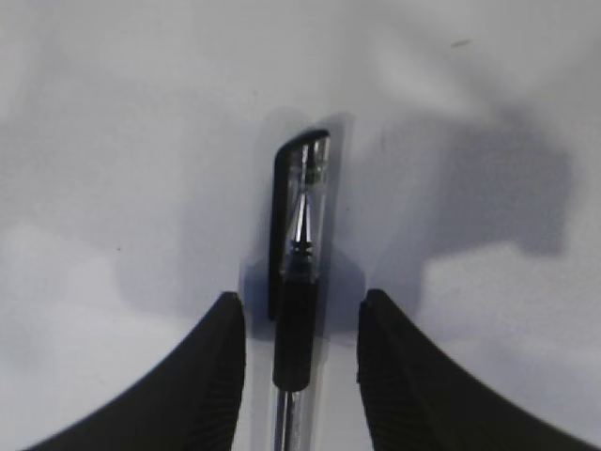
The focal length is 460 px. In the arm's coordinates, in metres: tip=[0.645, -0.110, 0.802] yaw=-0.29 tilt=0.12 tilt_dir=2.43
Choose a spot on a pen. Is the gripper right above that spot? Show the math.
Pen: at (298, 283)
Going straight down, the gripper lands at: (297, 304)
Gap right in the image ≈ 0.000 m
Gap up in the image ≈ 0.007 m
Image right, in the arm's axes = (cos(yaw), sin(yaw)) = (cos(-0.29), sin(-0.29)) = (0.958, -0.286)
Image up, in the arm's axes = (-sin(yaw), cos(yaw)) = (0.286, 0.958)
Move = gap right × image right + gap up × image up = 0.000 × (0.958, -0.286) + 0.007 × (0.286, 0.958) = (0.002, 0.007) m
New position = tip + move = (0.645, -0.110) + (0.002, 0.007) = (0.647, -0.103) m
Length of the move = √(0.002² + 0.007²) = 0.007 m
Lined up (within 0.02 m)? 0.007 < 0.02, so yes
